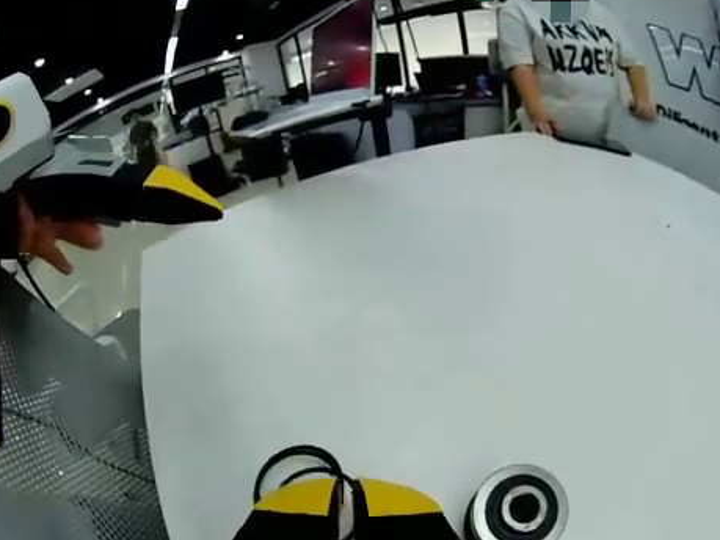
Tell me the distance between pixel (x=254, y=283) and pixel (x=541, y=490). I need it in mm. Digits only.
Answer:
263
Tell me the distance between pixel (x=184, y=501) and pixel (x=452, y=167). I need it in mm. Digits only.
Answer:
532
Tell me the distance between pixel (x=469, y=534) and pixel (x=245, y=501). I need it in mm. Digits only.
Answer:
105
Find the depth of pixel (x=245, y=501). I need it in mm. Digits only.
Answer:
124
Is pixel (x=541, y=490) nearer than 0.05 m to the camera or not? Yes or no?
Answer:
No
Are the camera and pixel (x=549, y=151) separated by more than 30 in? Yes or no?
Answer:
No
